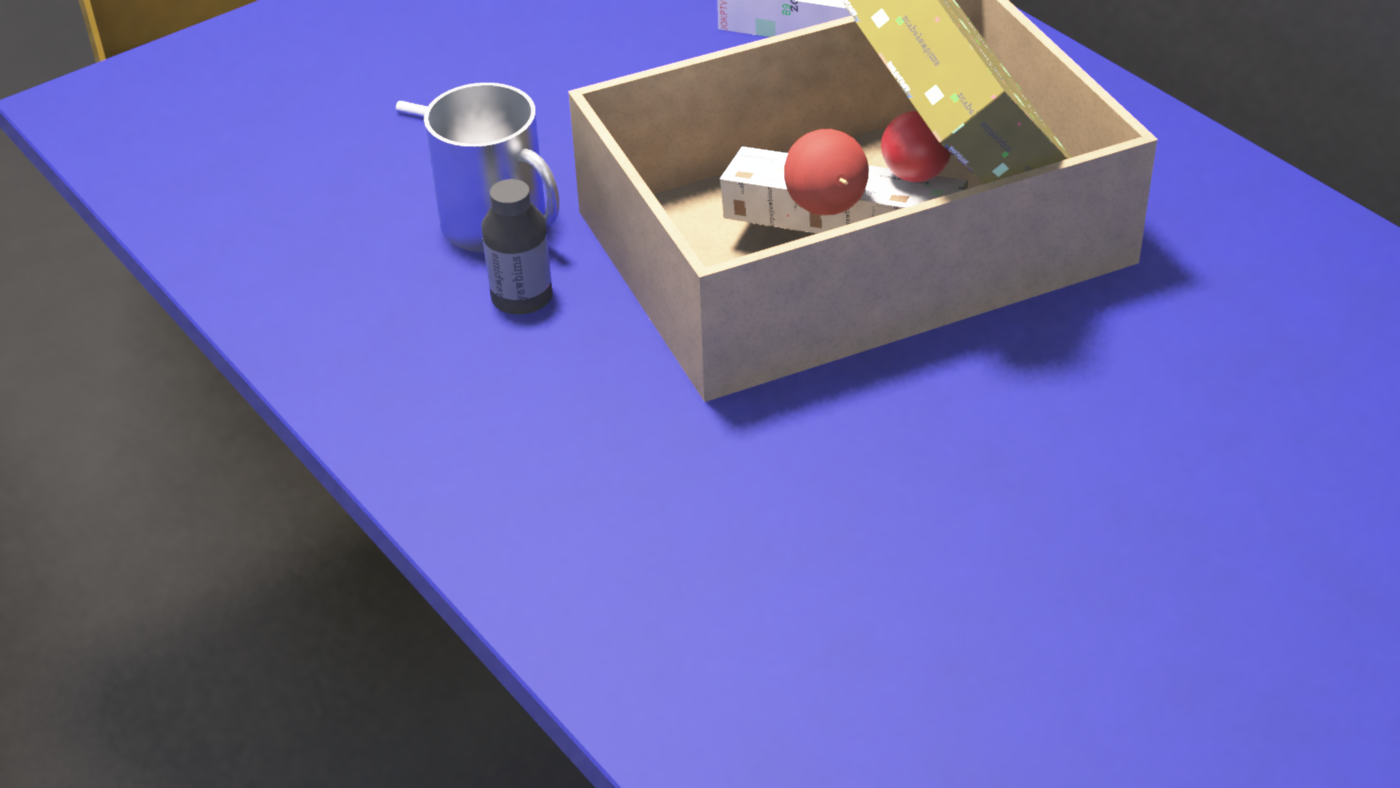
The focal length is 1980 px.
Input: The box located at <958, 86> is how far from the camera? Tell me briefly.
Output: The camera is 1.41 m from the box located at <958, 86>.
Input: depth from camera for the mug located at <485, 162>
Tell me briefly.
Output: It's roughly 1.56 m from the lens.
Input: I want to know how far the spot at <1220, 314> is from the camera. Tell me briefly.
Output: 1.54 m.
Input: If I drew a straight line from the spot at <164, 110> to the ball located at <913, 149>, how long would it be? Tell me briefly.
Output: About 0.71 m.
